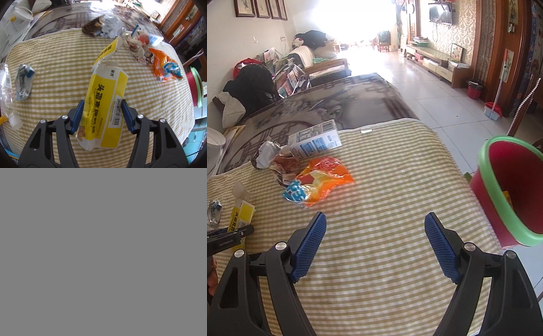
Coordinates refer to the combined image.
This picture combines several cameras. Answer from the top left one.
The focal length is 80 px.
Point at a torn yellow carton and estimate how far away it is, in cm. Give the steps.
Location: (103, 103)
Opposite edges: (87, 89), (122, 98)
Apparent size = sqrt((122 - 87)^2 + (98 - 89)^2) = 36 px
True size ≈ 4.7 cm
Depth = focal length * true size / apparent size = 80 * 4.7 / 36 = 10.4 cm
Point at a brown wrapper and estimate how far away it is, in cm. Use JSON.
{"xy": [139, 50], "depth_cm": 14.9}
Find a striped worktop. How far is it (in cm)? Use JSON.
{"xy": [58, 54], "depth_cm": 15.2}
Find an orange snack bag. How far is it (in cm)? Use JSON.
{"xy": [166, 68], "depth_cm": 12.9}
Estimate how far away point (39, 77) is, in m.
0.13
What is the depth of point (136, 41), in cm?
14.8
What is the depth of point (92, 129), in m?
0.08
